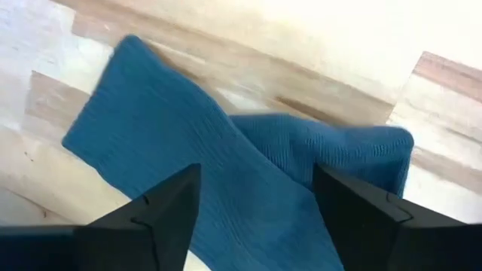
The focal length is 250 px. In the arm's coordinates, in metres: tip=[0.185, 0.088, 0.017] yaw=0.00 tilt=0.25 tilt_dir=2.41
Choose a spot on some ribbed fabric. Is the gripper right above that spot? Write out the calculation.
Ribbed fabric: pixel (226, 203)
Where the gripper would land: (266, 163)
Gap right in the picture ≈ -0.021 m
Gap up in the picture ≈ -0.025 m
Picture right, in the arm's axes = (cos(yaw), sin(yaw)) = (cos(0.00), sin(0.00)) = (1.000, 0.000)
Picture up, in the arm's axes = (-sin(yaw), cos(yaw)) = (0.000, 1.000)
Move = gap right × picture right + gap up × picture up = -0.021 × (1.000, 0.000) + (-0.025) × (0.000, 1.000) = (-0.021, -0.025) m
New position = tip + move = (0.185, 0.088) + (-0.021, -0.025) = (0.164, 0.063) m
Distance to move = √((-0.021)² + (-0.025)²) = 0.033 m
Lined up (within 0.02 m)? 0.033 ≥ 0.02, so no
